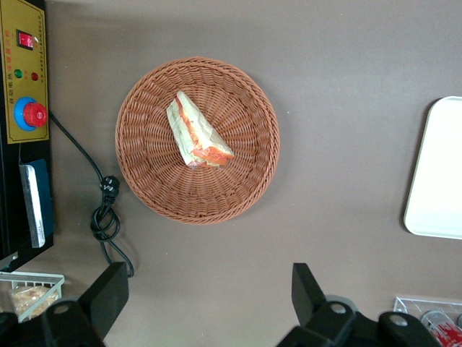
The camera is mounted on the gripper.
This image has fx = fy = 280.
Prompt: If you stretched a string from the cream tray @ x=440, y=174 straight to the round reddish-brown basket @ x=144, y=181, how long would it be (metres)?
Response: about 0.566 m

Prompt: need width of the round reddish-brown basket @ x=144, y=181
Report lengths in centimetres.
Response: about 29.4 cm

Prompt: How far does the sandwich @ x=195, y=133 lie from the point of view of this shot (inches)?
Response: about 17.2 in

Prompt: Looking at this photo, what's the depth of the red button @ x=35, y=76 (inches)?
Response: about 19.6 in

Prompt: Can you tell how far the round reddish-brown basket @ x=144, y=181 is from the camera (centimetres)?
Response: about 53.8 cm

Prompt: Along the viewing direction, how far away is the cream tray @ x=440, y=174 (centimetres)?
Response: about 53.0 cm

